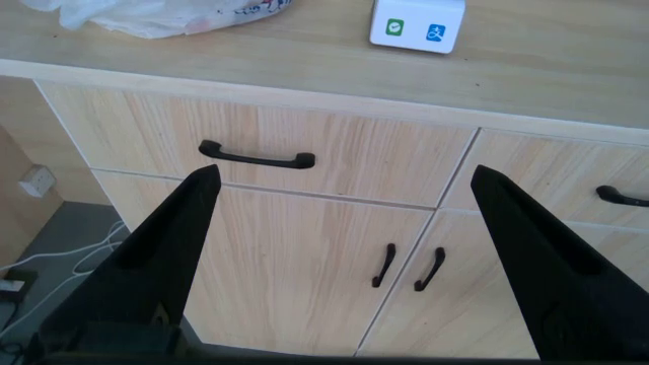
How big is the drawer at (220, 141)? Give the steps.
Real size ~ 43.0 cm
Endpoints: (65, 125), (455, 167)
Apparent size = sqrt((455 - 65)**2 + (167 - 125)**2) = 392 px
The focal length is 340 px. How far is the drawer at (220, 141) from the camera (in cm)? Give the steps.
Depth = focal length * real size / apparent size = 340 * 43.0 / 392 = 37.3 cm
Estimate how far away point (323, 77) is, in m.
0.336
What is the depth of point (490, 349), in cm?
79.5
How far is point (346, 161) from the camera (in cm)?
37.5
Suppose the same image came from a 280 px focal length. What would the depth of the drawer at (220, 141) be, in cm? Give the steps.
Depth = focal length * real size / apparent size = 280 * 43.0 / 392 = 30.7 cm
